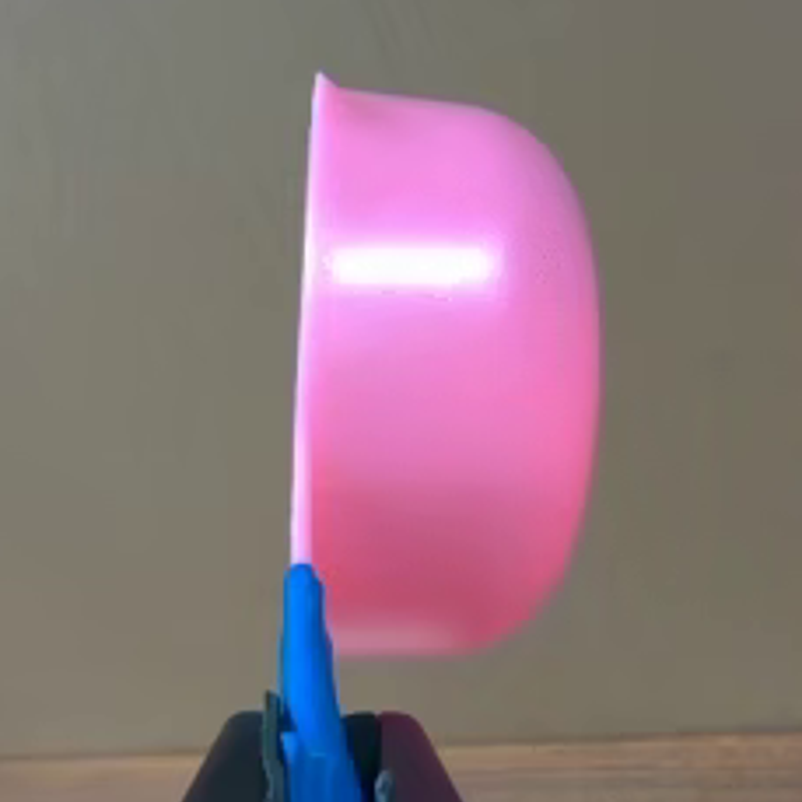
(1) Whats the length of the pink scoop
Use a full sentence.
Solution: Judging from the image, the pink scoop is about 6.2 cm long.
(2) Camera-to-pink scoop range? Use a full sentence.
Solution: From where the picture was taken, the pink scoop is about 11.6 cm away.
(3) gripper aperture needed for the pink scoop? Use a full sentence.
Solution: Edge to edge, the pink scoop spans 3.1 cm.
